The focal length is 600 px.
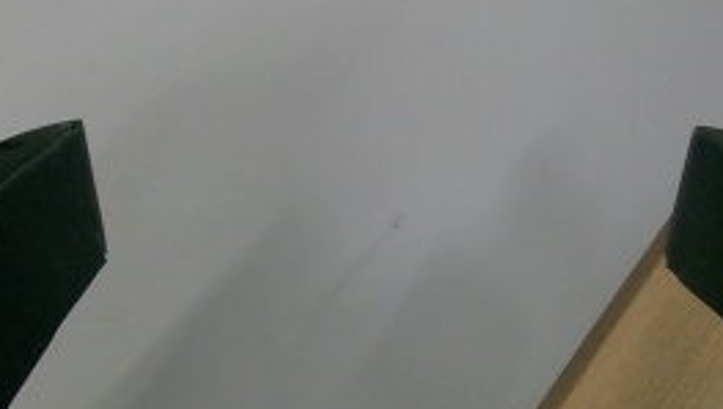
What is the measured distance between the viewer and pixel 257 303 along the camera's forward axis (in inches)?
5.02

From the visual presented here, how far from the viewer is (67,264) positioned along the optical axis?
87 mm

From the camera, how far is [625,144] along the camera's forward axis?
144mm

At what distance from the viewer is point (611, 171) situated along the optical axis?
0.14 meters

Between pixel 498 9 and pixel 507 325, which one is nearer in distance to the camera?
pixel 507 325

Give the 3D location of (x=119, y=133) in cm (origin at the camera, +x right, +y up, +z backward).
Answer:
(-6.0, 1.8, -14.4)

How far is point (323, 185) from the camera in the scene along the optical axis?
139 millimetres

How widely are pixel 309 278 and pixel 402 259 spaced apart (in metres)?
0.02

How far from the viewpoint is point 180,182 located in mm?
139

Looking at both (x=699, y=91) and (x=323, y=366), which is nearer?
(x=323, y=366)

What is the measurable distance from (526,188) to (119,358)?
0.10m

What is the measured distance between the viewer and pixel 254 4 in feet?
0.53

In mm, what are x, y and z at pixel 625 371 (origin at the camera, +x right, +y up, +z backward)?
(58, -37, -136)

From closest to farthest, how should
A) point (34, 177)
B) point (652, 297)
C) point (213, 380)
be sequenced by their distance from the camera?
point (34, 177), point (213, 380), point (652, 297)

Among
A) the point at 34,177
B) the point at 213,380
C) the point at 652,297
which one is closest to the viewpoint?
the point at 34,177

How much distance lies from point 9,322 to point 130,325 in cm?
5.3

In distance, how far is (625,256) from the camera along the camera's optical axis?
0.435 feet

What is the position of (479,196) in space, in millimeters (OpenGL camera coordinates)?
(27, 2, -138)

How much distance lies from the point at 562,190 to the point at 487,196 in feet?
0.06

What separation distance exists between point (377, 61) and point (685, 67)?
7.9 centimetres

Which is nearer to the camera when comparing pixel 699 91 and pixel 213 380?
pixel 213 380

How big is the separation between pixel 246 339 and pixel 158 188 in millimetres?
42

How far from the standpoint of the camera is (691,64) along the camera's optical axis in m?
0.15
